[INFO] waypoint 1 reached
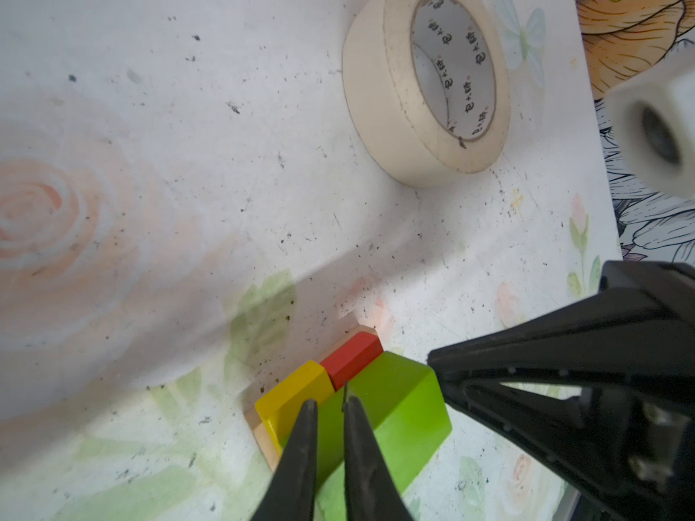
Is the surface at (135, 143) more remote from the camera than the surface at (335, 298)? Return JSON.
{"value": false}
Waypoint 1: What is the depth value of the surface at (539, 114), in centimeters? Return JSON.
{"value_cm": 31}
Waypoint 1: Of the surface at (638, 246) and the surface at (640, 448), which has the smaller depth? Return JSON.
{"value": "surface at (640, 448)"}
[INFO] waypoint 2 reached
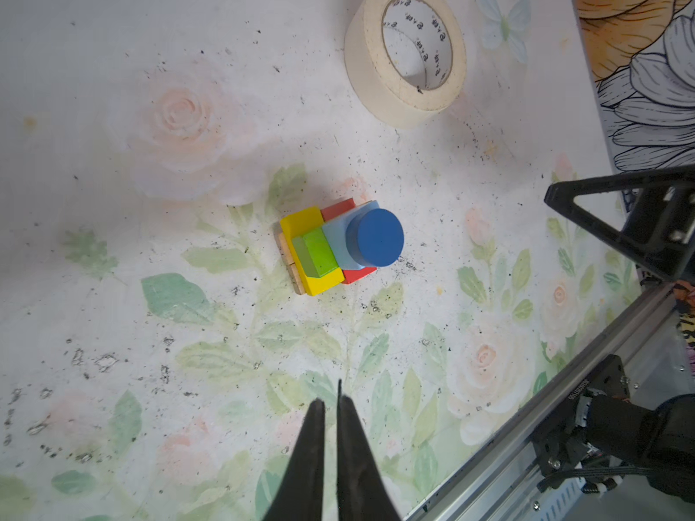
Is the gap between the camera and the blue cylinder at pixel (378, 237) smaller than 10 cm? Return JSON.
{"value": false}
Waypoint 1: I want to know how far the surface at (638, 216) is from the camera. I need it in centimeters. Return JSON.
{"value_cm": 50}
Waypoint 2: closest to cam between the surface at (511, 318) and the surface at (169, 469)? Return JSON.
{"value": "surface at (169, 469)"}
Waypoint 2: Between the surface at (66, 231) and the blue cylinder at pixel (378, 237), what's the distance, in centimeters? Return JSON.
{"value_cm": 20}
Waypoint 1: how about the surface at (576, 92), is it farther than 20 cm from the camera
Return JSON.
{"value": true}
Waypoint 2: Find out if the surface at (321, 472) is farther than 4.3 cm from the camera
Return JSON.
{"value": true}
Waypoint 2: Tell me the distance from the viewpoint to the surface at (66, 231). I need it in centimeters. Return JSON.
{"value_cm": 18}
